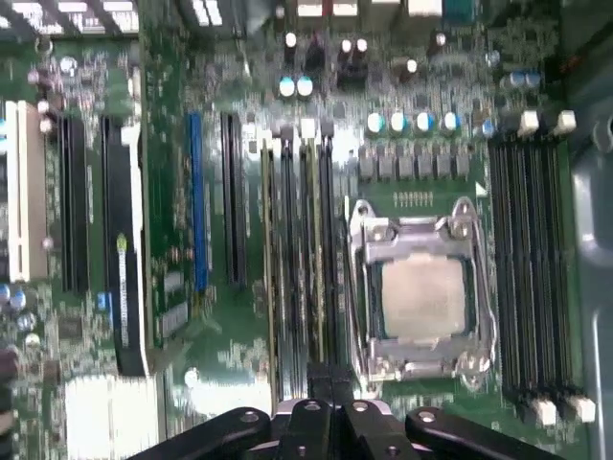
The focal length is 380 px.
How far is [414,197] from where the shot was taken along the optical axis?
204mm

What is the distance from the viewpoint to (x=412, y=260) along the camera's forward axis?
19.7cm

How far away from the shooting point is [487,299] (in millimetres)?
199

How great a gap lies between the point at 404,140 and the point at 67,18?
17.9cm

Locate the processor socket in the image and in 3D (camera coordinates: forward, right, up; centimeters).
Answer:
(422, 297), at (19.6, 6.0, -3.3)

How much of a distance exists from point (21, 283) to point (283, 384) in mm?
144

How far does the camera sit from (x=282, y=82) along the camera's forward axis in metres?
0.196

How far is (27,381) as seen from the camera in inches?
7.53

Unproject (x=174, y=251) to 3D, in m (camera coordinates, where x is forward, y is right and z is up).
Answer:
(0.154, -0.054, -0.007)

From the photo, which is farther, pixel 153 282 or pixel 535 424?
pixel 535 424

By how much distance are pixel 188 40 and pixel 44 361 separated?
0.589 ft

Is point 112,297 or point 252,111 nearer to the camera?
point 112,297

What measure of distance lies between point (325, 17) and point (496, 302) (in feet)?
0.578

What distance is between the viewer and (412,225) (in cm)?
20.0

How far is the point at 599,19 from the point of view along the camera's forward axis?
186mm

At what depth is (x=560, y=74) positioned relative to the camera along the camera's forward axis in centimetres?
21.0

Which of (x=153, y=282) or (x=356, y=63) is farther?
(x=356, y=63)

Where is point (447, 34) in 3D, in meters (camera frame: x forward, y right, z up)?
(0.209, 0.079, 0.112)
